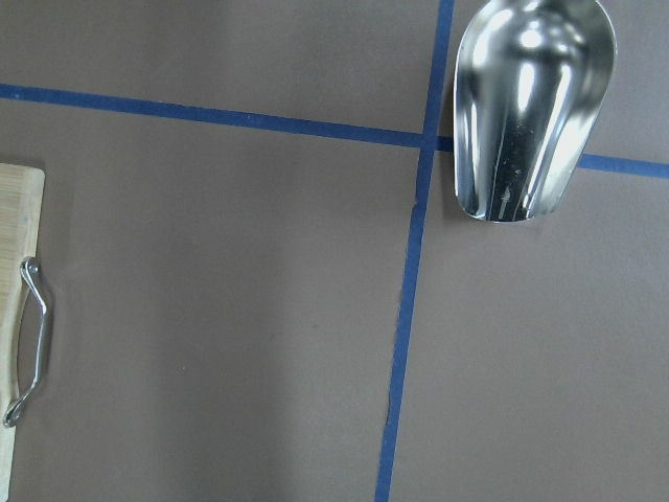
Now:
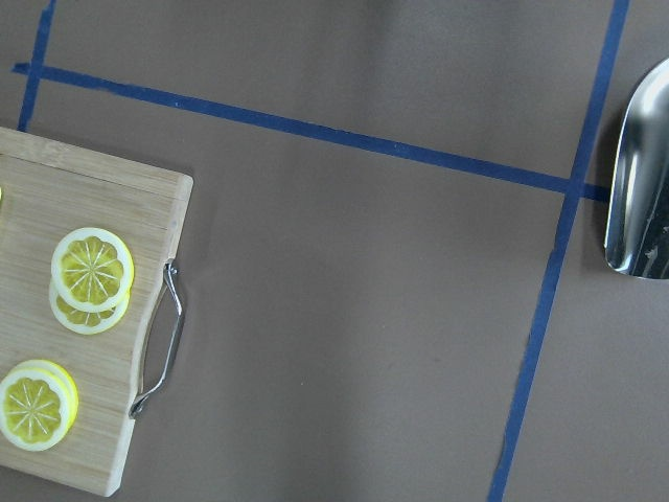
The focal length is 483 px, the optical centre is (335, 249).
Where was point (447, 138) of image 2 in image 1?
[300, 104]
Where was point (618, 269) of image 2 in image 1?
[475, 215]
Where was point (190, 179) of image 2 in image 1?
[40, 172]
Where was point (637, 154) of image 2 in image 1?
[475, 103]
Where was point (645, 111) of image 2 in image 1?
[479, 60]
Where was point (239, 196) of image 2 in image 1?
[95, 184]
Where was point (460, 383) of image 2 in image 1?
[341, 346]
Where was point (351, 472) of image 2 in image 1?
[245, 449]
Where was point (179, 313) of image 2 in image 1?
[44, 312]
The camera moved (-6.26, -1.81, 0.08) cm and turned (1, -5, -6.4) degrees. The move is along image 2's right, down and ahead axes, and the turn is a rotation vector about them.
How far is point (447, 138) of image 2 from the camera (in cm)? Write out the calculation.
In image 1: (300, 104)
Lens distortion: small
Corrected for the turn = (300, 104) rotated by (-1, 5, 6.4) degrees = (358, 113)
Parallax in x = 358 - 447 = -89 px
Pixels from centre = 358 - 335 = 23 px
Depth = (focal length * move right - pixels from centre * move ahead) / parallax = (483 * (-6.26) - 23 * 0.08) / (-89) = (-3023.58 - 1.84) / (-89) = -3025.42 / (-89) = 34.0 cm
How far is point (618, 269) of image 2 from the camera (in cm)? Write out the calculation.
In image 1: (475, 215)
Lens distortion: small
Corrected for the turn = (475, 215) rotated by (-1, 5, 6.4) degrees = (524, 241)
Parallax in x = 524 - 618 = -94 px
Pixels from centre = 524 - 335 = 189 px
Depth = (focal length * move right - pixels from centre * move ahead) / parallax = (483 * (-6.26) - 189 * 0.08) / (-94) = (-3023.58 - 15.12) / (-94) = -3038.7 / (-94) = 32.3 cm
